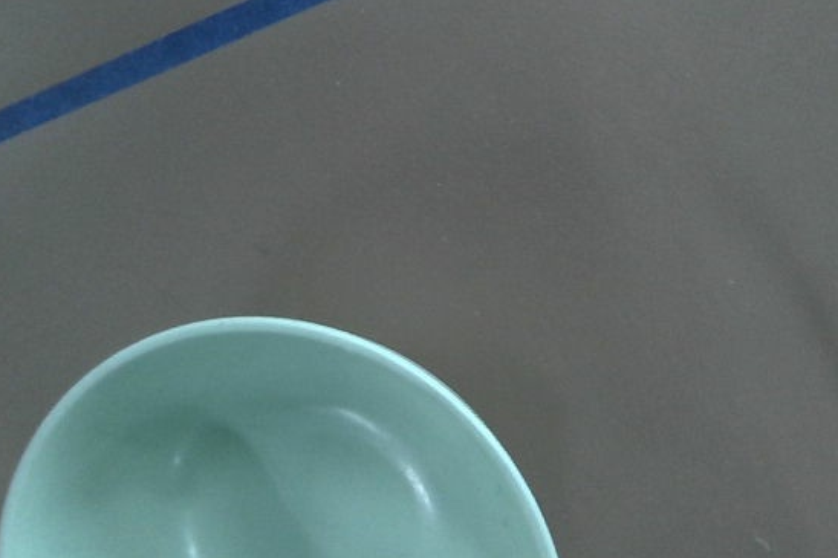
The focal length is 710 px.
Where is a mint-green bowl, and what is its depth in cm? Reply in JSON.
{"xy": [250, 474], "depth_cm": 20.6}
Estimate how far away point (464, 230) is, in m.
0.20
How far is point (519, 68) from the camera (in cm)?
19.9
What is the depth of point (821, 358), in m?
0.19
